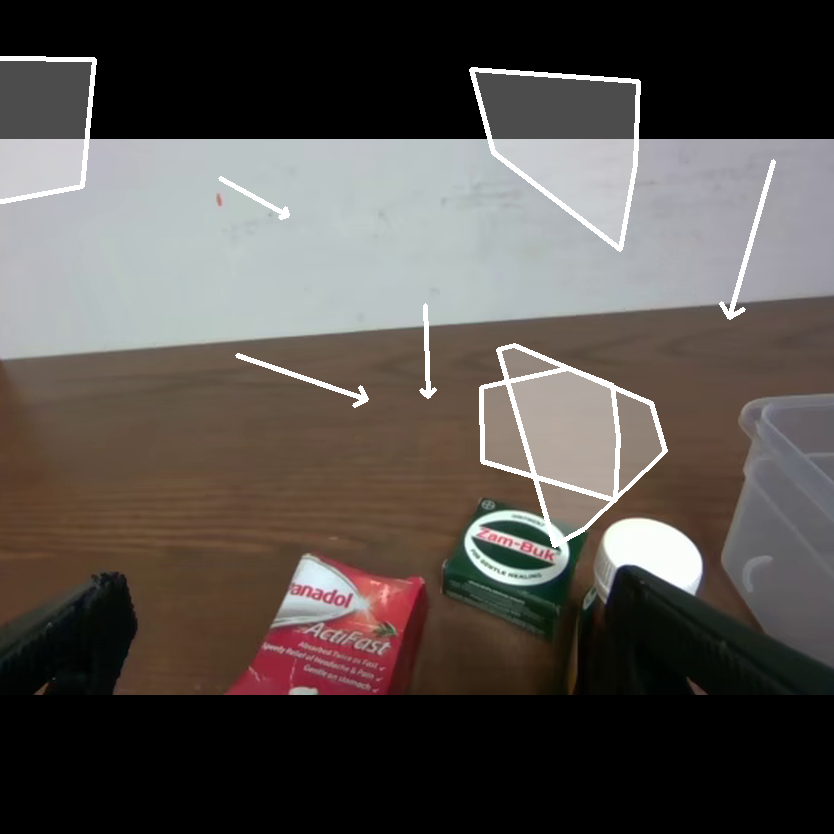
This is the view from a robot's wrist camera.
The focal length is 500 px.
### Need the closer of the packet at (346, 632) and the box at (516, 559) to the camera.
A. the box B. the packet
B. the packet

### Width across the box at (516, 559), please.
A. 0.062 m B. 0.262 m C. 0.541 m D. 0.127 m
A. 0.062 m

